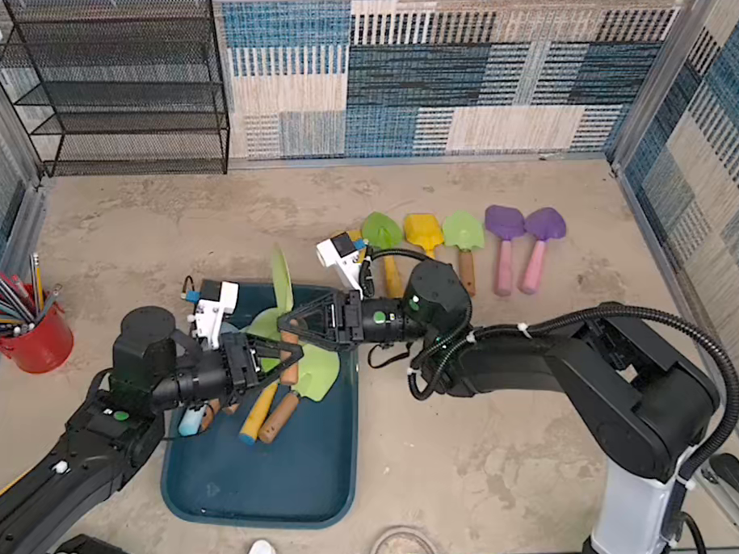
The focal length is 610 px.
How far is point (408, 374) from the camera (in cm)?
74.3
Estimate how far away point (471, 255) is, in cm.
107.0
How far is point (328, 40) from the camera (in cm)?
106.7
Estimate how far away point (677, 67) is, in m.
1.07
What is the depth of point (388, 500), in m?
0.84
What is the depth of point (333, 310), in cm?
75.3
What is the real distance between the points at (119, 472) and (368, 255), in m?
0.39
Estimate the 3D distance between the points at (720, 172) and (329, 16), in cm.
67.7
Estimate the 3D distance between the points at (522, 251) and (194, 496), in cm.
67.6
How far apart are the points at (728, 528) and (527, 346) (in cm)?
48.4
